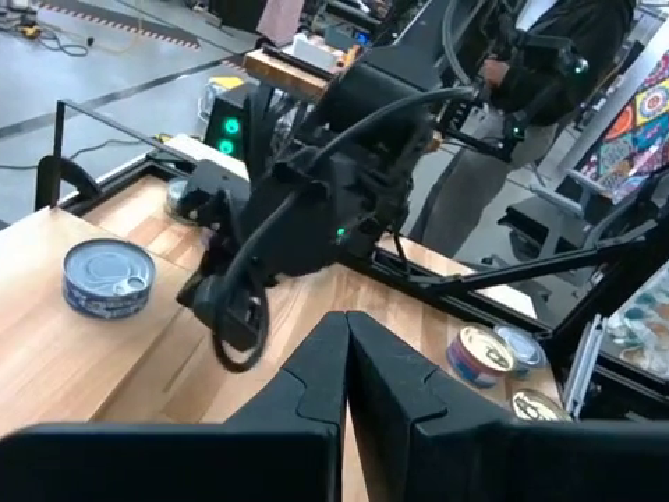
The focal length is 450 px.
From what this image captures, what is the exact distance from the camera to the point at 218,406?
1.473 feet

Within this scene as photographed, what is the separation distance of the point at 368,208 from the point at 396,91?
0.083 metres

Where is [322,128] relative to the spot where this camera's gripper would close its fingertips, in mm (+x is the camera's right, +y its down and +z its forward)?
(-12, -105, 207)

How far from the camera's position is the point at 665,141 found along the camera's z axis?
336.1 centimetres

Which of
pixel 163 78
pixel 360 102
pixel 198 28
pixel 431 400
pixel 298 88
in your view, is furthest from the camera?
pixel 198 28

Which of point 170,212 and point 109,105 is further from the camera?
point 109,105

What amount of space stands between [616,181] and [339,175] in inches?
160.80

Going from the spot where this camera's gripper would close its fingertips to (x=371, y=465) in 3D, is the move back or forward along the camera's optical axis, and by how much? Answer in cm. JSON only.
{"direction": "back", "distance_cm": 2.9}

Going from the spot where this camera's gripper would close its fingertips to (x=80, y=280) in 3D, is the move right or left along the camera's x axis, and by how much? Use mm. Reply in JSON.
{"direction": "left", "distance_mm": 244}

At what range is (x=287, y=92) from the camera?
1724mm

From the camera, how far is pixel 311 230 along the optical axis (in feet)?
0.897

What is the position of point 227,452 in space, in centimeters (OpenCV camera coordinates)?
(-0.8, 1.6, 3.4)

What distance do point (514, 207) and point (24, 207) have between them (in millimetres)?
2340

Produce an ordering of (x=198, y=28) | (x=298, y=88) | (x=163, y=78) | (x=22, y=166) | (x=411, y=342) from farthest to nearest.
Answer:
(x=198, y=28) > (x=163, y=78) > (x=22, y=166) > (x=298, y=88) > (x=411, y=342)

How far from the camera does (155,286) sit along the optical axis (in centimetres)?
48.2

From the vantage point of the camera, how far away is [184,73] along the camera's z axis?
371.2 centimetres

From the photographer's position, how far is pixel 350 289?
70.1 centimetres

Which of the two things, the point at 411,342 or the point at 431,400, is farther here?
the point at 411,342

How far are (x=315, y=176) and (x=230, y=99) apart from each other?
2.196 m

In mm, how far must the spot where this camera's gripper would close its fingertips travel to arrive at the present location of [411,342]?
569

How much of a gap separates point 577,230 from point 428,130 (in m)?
2.397

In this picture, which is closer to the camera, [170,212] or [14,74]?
[170,212]

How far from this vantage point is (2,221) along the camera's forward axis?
65.44 inches

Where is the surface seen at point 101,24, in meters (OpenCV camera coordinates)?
(-2.064, -2.003, 3.858)

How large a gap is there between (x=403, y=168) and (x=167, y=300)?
0.966 feet

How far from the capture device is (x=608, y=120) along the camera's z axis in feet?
13.208

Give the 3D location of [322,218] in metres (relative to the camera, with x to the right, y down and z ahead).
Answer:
(-0.007, -0.019, 0.268)
